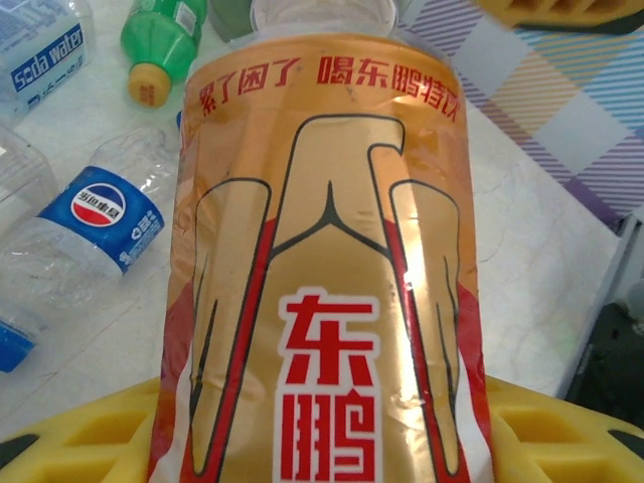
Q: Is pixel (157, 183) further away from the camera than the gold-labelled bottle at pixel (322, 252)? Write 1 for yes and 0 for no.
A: 1
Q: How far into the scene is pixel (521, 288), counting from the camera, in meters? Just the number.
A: 0.393
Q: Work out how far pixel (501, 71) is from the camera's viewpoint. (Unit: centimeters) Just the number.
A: 59.1
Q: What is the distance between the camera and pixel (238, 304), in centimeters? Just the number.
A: 5.2
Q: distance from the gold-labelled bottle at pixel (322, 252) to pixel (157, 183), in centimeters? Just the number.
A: 21.0
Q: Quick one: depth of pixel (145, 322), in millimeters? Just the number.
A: 248
